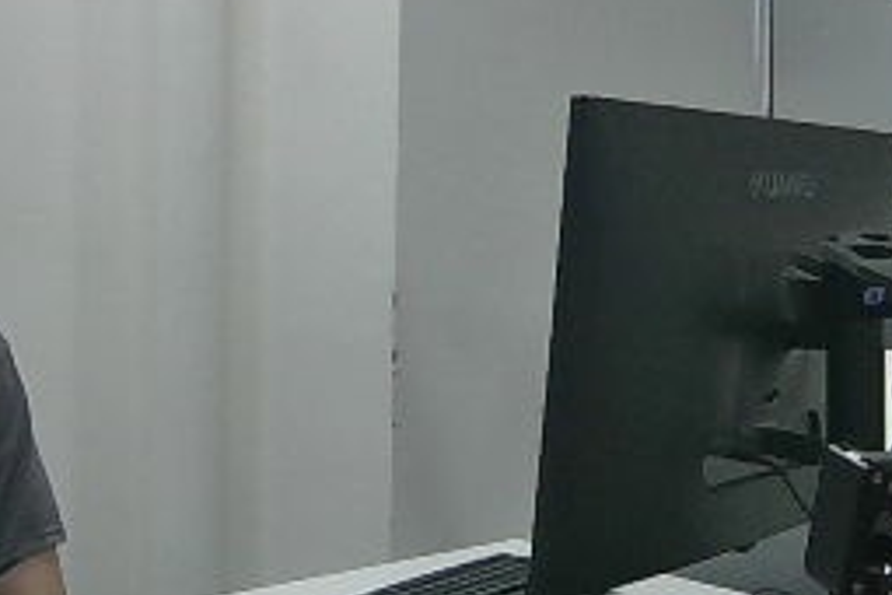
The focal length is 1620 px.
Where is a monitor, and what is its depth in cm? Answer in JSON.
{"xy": [690, 400], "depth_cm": 112.1}
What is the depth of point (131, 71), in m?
2.596
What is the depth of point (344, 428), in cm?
242.9
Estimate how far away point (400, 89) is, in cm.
234.6
